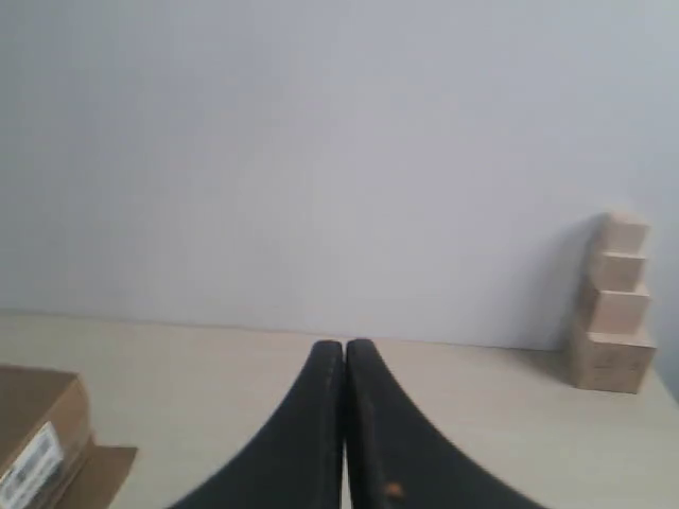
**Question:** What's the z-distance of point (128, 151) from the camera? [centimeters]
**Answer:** It's about 69.3 cm away.

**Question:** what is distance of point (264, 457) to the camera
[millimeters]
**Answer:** 72 mm or so.

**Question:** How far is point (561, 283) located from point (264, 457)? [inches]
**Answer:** The distance is about 28.6 in.

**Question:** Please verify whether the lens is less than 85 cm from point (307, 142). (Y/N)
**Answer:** Y.

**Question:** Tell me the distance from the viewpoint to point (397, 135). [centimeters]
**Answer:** I'd say 64.9 cm.

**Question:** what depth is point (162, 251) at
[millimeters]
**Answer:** It's roughly 758 mm from the lens.

